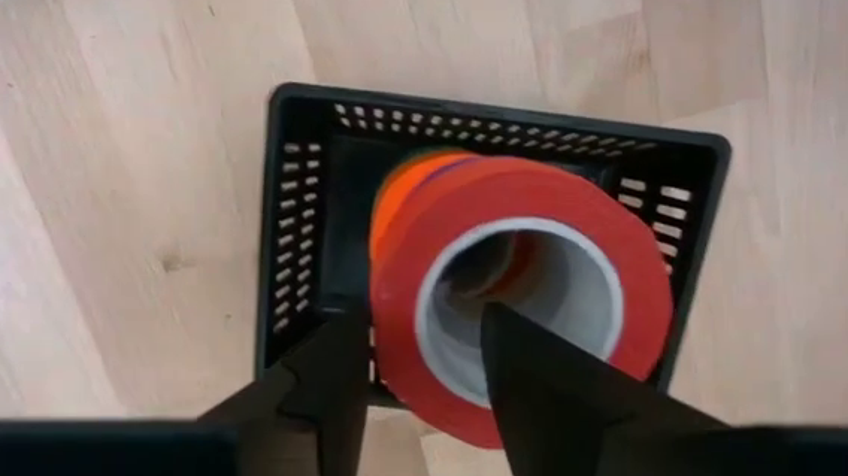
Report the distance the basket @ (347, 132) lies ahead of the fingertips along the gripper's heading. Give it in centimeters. 11 cm.
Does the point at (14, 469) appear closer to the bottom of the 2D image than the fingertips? Yes.
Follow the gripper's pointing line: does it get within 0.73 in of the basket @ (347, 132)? No.
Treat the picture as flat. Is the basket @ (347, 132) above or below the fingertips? Above.
